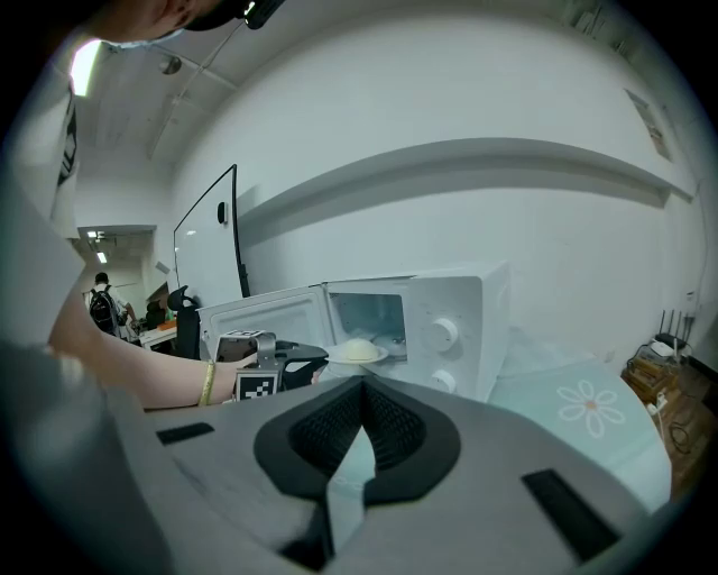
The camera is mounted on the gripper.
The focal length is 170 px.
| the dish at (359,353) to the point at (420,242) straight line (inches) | 24 |
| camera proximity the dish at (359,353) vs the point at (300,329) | dish at (359,353) |
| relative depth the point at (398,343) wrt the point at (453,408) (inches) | 15 |
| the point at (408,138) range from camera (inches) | 21 |
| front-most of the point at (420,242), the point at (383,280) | point at (383,280) |
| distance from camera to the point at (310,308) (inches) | 20 |
